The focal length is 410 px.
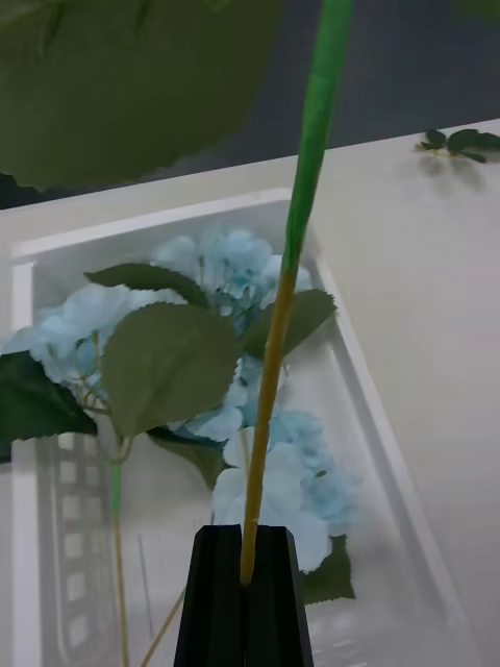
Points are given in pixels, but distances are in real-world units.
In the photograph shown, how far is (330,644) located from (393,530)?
3.82 inches

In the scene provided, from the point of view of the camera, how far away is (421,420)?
1.264 ft

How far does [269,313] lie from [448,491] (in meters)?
0.225

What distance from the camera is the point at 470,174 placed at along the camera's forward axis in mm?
512

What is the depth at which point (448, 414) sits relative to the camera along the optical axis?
387 mm

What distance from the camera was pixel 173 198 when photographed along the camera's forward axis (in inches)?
19.98

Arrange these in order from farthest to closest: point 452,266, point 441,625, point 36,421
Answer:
point 452,266 → point 441,625 → point 36,421

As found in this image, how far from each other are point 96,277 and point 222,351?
0.137 meters

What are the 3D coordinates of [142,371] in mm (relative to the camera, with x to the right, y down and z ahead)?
(-68, 24, 263)

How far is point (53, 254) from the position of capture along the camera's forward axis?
335 mm

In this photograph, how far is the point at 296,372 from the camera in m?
0.399

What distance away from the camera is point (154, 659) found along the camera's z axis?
0.302 m

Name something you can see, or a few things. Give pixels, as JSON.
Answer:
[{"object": "thin flower stem", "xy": [280, 344]}]

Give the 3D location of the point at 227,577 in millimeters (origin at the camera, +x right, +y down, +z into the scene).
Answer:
(-4, 53, 87)

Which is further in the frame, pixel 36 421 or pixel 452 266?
pixel 452 266

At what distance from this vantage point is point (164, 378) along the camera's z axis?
266mm

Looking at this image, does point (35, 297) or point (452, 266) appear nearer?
point (35, 297)

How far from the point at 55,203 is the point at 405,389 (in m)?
0.465
